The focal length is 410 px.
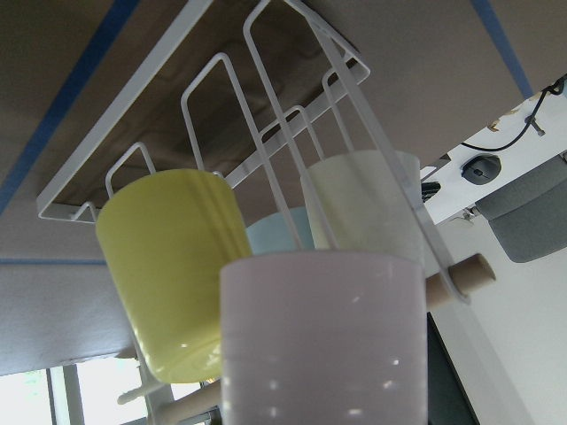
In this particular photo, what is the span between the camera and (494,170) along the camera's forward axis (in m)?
0.846

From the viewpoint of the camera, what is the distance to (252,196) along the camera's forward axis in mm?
414

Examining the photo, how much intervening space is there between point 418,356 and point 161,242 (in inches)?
4.49

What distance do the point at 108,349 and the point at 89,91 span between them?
2.038 feet

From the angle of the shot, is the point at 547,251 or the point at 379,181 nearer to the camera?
the point at 379,181

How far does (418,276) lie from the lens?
12.1cm

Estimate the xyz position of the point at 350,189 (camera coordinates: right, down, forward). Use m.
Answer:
(0.036, -0.012, 0.223)

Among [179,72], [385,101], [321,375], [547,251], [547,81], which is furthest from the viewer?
[547,251]

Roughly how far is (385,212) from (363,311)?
0.122 m

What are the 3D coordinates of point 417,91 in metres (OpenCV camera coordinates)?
(0.115, -0.103, 0.353)

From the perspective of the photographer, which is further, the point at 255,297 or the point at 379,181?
the point at 379,181

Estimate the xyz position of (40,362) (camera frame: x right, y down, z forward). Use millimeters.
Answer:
(-395, 245, 660)

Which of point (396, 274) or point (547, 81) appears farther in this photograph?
point (547, 81)

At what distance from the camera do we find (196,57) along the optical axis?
23.7 centimetres

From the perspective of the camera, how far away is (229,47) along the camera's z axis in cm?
24.0

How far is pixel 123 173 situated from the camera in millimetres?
310

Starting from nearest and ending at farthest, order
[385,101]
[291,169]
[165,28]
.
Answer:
[165,28] → [385,101] → [291,169]

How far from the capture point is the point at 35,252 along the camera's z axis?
36.5cm

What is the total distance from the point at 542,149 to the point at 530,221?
1135 mm

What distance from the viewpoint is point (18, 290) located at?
1.364 feet

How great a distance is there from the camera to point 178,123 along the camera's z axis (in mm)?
281

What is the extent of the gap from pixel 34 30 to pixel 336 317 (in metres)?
0.194

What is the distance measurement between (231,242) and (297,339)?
0.091 m
